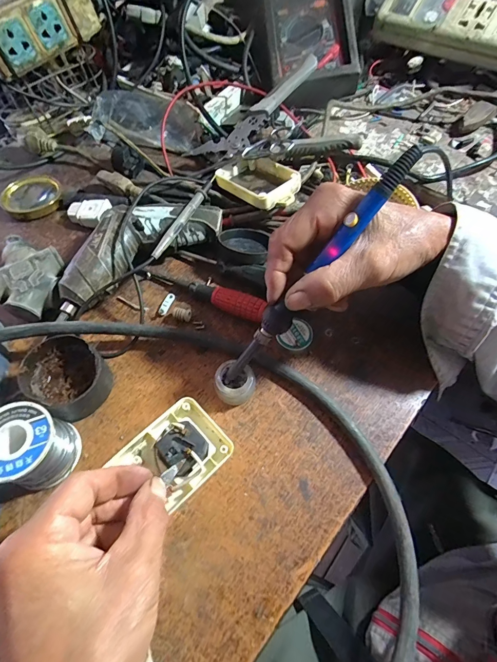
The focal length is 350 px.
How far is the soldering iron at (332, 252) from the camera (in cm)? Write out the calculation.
Edges: (414, 145), (226, 384)
Real size across the line of sight ~ 21.5 cm
Size in pixels = sqrt((414 - 226)**2 + (384 - 145)**2) = 304 px
Depth = focal length * real size / size in pixels = 350 * 21.5 / 304 = 24.8 cm
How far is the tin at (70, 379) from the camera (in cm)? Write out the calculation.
Edges: (30, 350), (101, 405)
Real size across the line of sight ~ 7.4 cm
Size in pixels = sqrt((101 - 30)**2 + (405 - 350)**2) = 90 px
Depth = focal length * real size / size in pixels = 350 * 7.4 / 90 = 28.8 cm
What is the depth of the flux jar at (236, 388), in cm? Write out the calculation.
Edges: (234, 360), (234, 406)
Real size across the line of sight ~ 3.9 cm
Size in pixels = 406 - 360 = 46 px
Depth = focal length * real size / size in pixels = 350 * 3.9 / 46 = 29.7 cm
